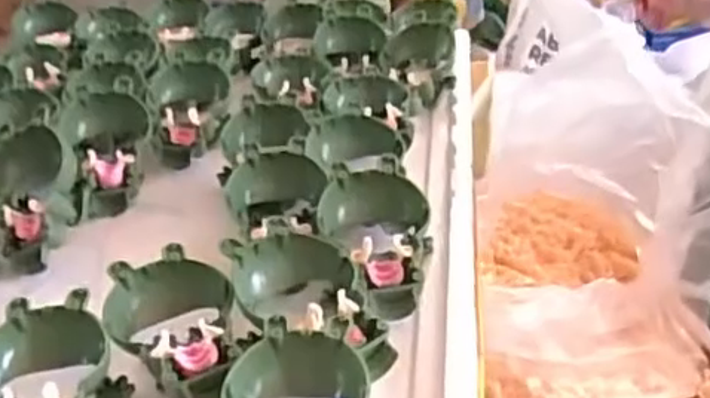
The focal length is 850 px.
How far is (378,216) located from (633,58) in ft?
0.61

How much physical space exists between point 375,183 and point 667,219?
0.751 feet

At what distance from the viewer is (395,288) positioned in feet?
1.41

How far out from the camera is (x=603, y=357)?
558 mm

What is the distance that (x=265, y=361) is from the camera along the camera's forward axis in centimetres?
36.8

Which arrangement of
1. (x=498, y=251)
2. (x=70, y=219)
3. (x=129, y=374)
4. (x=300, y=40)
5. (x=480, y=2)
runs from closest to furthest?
(x=129, y=374), (x=70, y=219), (x=498, y=251), (x=300, y=40), (x=480, y=2)

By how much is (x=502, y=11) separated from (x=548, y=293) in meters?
2.40

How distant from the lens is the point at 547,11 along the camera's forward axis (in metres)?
2.36

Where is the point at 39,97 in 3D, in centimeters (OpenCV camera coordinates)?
(-24.1, -7.8, 65.6)

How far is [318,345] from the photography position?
37.2 centimetres

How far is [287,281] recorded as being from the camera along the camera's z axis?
43.7 centimetres

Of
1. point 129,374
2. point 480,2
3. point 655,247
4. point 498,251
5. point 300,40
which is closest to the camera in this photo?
point 129,374

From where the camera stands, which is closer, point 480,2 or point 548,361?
point 548,361

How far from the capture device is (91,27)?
30.96 inches

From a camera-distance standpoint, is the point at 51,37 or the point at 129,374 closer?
the point at 129,374

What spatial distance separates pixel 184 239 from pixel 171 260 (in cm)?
12.4

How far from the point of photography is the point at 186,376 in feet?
1.25

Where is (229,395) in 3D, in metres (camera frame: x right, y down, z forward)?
(-0.053, 0.083, 0.356)

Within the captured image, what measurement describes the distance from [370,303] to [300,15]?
39.3 centimetres

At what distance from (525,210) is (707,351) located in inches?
7.13

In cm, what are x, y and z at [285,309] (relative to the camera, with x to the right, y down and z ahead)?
(-3.7, 5.9, 45.2)

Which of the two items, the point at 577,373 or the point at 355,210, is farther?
the point at 577,373

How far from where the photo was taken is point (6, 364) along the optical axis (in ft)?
1.28
